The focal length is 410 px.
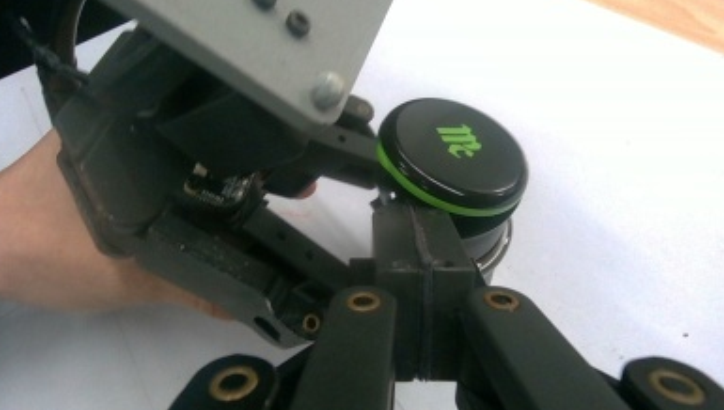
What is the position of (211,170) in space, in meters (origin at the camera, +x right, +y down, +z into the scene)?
(-0.029, -0.007, 0.081)

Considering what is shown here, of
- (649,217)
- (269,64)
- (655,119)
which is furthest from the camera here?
(655,119)

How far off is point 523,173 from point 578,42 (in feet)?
0.70

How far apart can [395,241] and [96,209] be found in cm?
6.5

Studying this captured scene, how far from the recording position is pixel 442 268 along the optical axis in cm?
9.1

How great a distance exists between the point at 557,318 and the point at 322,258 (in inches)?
5.39

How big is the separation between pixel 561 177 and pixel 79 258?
224mm

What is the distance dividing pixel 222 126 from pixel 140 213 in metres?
0.03

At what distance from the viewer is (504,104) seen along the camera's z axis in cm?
26.4

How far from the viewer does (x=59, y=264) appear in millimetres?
114

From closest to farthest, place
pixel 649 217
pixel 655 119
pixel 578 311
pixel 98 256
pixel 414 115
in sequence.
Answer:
pixel 98 256, pixel 414 115, pixel 578 311, pixel 649 217, pixel 655 119

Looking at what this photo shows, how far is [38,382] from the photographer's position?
0.20 m

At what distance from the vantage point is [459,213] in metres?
0.12

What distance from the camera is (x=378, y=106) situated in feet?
0.92

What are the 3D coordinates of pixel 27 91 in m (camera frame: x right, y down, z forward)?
(-0.280, -0.095, 0.347)

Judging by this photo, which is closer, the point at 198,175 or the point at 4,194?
the point at 198,175

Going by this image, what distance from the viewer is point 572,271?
19.7cm

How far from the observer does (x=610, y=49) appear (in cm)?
27.7

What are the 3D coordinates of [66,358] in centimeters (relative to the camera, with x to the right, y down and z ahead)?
(-15.2, 7.9, 21.0)

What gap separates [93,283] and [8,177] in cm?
4.1

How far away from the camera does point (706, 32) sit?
0.30 metres

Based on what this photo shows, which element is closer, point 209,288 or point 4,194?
point 209,288

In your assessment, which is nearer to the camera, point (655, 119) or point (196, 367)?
point (196, 367)
